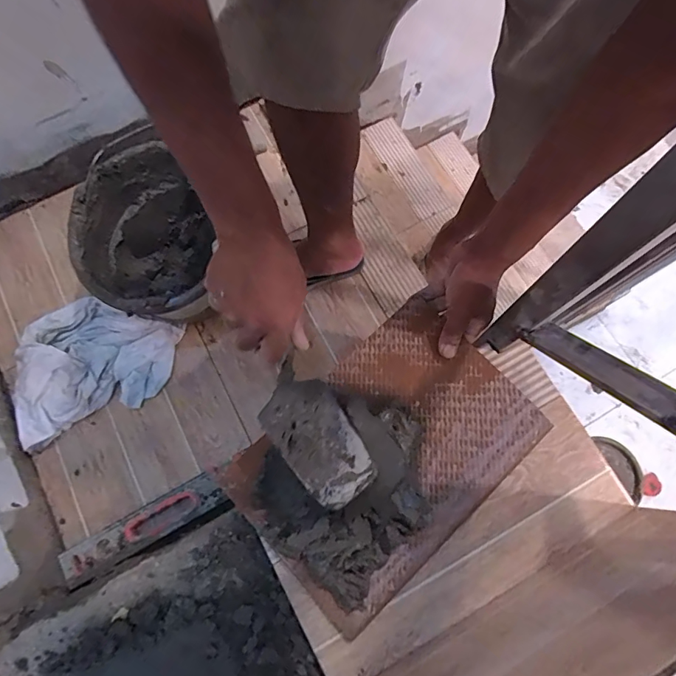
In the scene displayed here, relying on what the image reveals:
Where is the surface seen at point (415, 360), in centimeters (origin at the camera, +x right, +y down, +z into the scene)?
(9.7, 2.8, 55.6)

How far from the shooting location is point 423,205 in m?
1.171

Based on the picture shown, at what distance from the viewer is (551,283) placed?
1.299 ft

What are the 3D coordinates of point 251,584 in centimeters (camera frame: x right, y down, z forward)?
(-10.3, 29.2, 52.5)

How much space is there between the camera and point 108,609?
0.527 meters

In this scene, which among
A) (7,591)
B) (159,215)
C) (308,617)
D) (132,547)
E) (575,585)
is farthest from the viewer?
(159,215)

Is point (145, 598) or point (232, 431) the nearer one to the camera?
point (145, 598)

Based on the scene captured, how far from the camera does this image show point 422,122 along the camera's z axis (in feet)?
4.502

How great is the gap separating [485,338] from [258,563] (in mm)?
394

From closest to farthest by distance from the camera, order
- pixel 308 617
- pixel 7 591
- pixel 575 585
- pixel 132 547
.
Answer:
pixel 575 585
pixel 308 617
pixel 7 591
pixel 132 547

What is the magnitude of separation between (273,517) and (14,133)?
80.3cm

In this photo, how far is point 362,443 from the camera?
498mm

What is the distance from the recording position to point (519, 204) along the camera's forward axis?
46.2cm

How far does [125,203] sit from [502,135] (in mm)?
613

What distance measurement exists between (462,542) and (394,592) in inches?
3.70

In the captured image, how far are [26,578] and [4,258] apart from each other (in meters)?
0.612

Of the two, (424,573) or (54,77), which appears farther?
(54,77)

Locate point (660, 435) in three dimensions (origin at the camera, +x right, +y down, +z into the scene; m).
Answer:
(1.313, 0.397, 1.821)

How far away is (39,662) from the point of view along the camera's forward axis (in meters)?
0.512

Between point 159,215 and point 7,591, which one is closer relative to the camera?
point 7,591

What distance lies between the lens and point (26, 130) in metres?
0.795

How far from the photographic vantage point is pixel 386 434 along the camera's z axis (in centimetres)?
50.6

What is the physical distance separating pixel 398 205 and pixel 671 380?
1589mm
